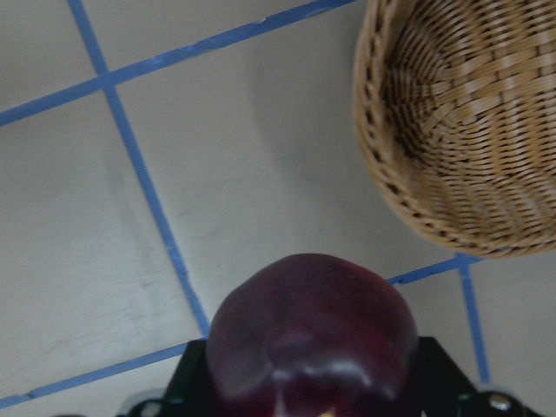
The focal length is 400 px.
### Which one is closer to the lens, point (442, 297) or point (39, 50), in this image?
point (39, 50)

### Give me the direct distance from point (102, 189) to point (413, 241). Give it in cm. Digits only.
26.5

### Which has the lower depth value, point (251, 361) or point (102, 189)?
point (251, 361)

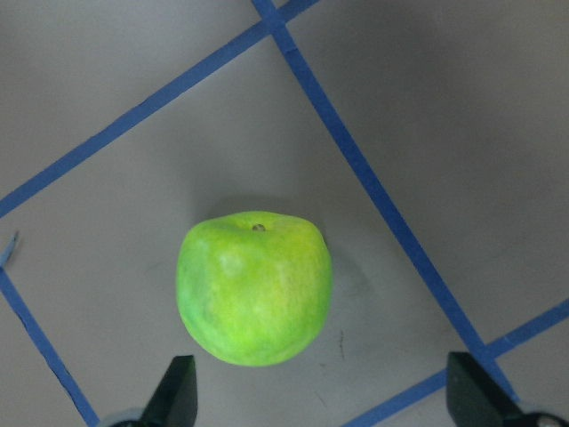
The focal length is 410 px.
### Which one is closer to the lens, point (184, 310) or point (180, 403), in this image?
point (180, 403)

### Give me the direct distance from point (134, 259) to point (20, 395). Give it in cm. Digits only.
12.4

